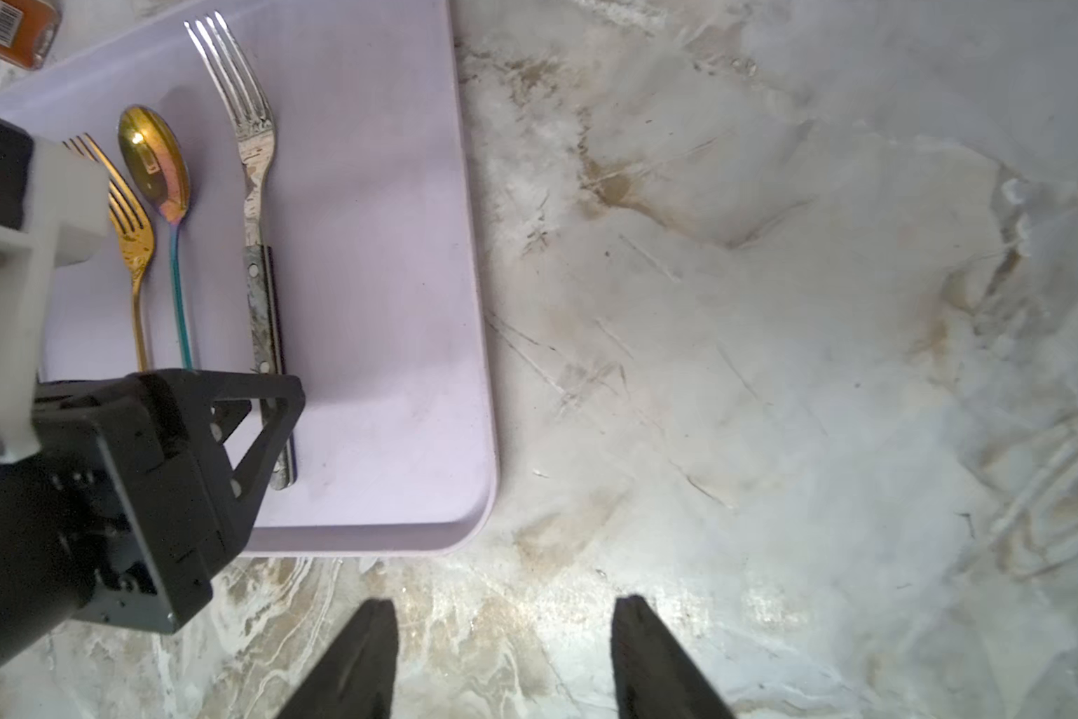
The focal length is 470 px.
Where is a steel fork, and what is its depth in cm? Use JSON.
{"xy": [219, 50], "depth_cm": 25.4}
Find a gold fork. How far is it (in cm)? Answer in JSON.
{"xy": [130, 219], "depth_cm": 26.6}
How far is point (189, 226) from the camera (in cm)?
26.2
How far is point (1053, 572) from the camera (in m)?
0.155
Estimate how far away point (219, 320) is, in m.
0.256
